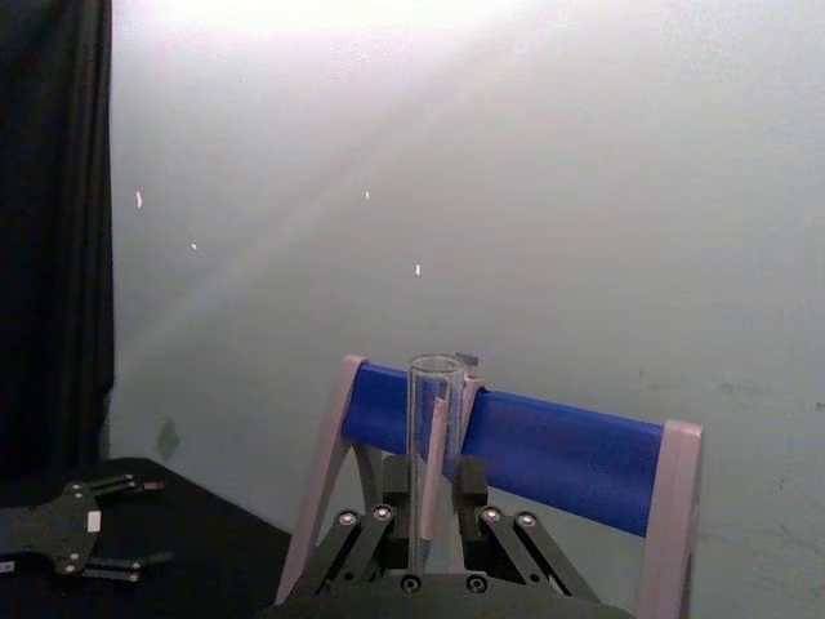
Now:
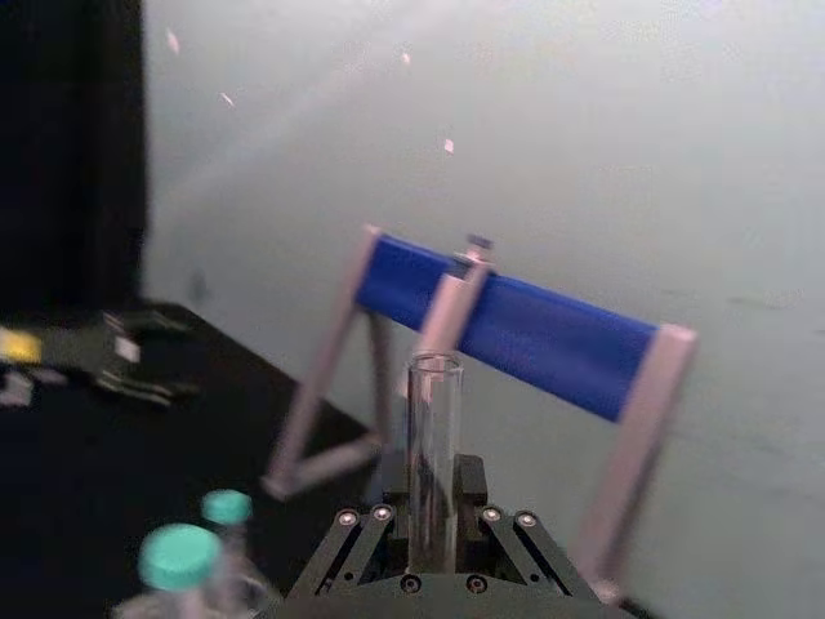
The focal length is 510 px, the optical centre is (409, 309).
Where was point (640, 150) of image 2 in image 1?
[601, 254]
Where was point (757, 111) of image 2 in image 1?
[700, 209]
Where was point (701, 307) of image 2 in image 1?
[694, 397]
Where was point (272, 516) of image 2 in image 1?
out of view
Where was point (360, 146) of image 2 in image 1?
[329, 278]
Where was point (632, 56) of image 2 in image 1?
[576, 173]
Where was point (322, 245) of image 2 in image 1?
[299, 379]
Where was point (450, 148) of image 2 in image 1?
[419, 272]
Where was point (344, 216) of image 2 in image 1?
[320, 347]
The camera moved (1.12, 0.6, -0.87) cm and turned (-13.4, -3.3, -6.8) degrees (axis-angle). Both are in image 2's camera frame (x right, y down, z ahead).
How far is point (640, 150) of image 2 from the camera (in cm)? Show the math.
Same point in image 1: (601, 254)
Lens distortion: small
With the camera's turn undone = (601, 254) rotated by (13.4, 3.3, 6.8) degrees = (659, 153)
Parallax in x = 659 - 640 = 19 px
Pixels from centre = 659 - 409 = 250 px
Depth = (focal length * move right - pixels from centre * move ahead) / parallax = (510 * 1.12 - 250 * (-0.87)) / 19 = (571.2 - (-217.5)) / 19 = 788.7 / 19 = 41.5 cm
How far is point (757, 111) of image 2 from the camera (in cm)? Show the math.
Same point in image 1: (700, 209)
Lens distortion: small
With the camera's turn undone = (700, 209) rotated by (13.4, 3.3, 6.8) degrees = (782, 113)
Parallax in x = 782 - 757 = 25 px
Pixels from centre = 782 - 409 = 373 px
Depth = (focal length * move right - pixels from centre * move ahead) / parallax = (510 * 1.12 - 373 * (-0.87)) / 25 = (571.2 - (-324.51)) / 25 = 895.71 / 25 = 35.8 cm
